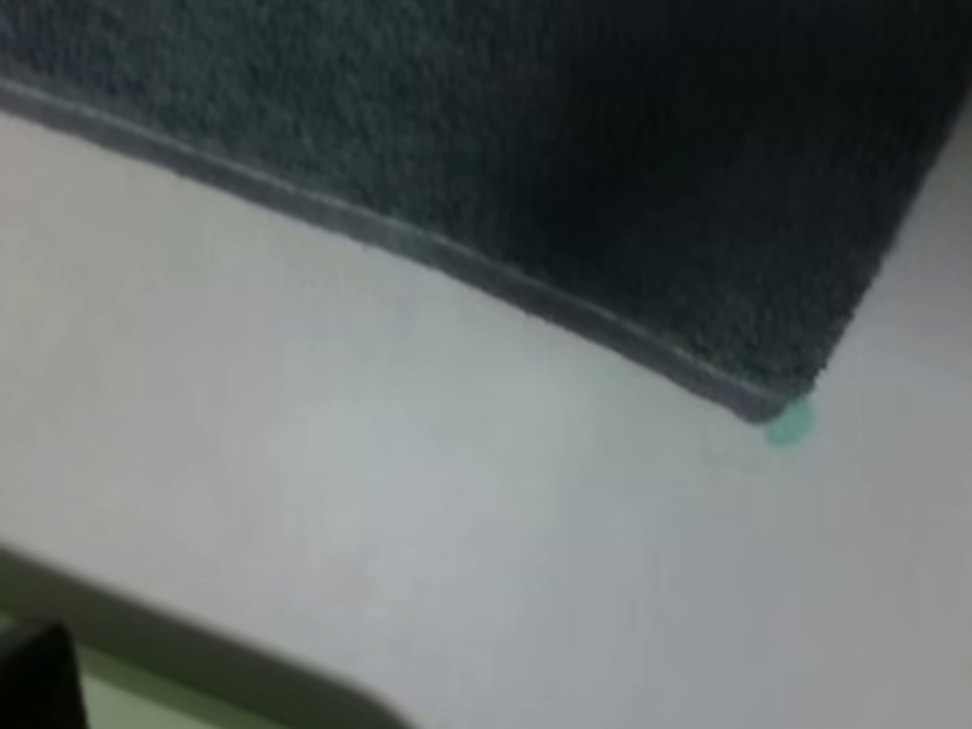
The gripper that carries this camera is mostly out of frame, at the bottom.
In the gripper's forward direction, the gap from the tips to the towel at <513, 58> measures 10.4 centimeters.
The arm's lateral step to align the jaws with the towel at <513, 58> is 1.1 centimeters to the left.
